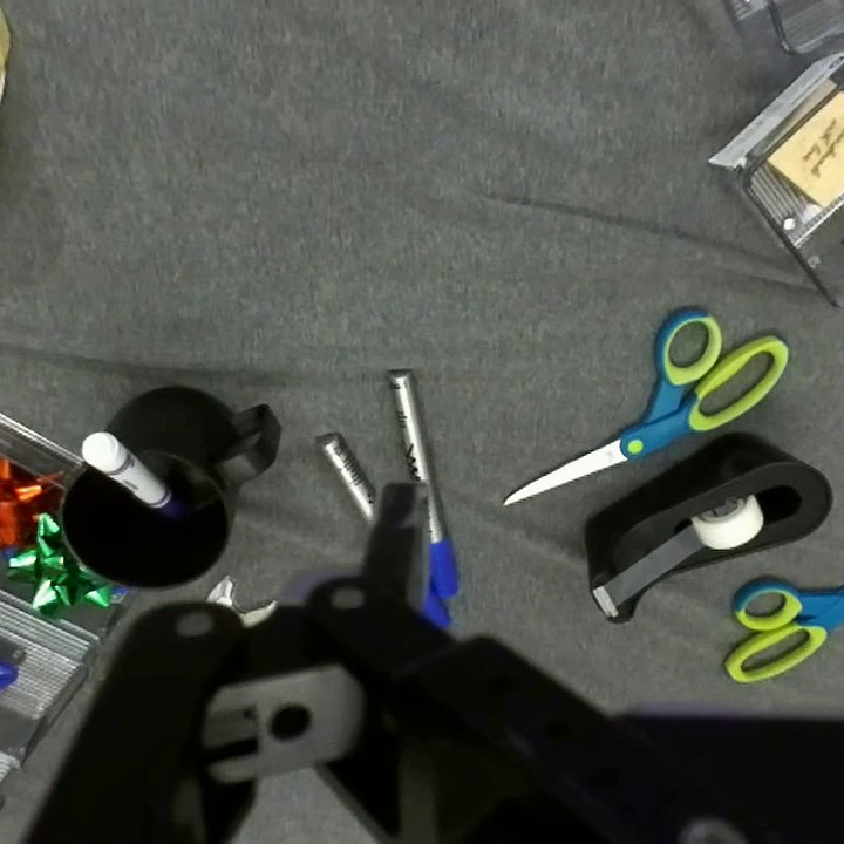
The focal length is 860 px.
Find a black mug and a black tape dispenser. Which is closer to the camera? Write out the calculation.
Black mug: at (148, 540), depth ≈ 47.8 cm
Black tape dispenser: at (710, 517), depth ≈ 55.5 cm
Depths: 47.8 < 55.5
Closer: black mug
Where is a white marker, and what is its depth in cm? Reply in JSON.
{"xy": [128, 472], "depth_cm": 41.1}
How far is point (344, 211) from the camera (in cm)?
49.0
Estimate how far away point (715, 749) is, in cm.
8.9
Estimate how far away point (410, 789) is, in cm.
9.8
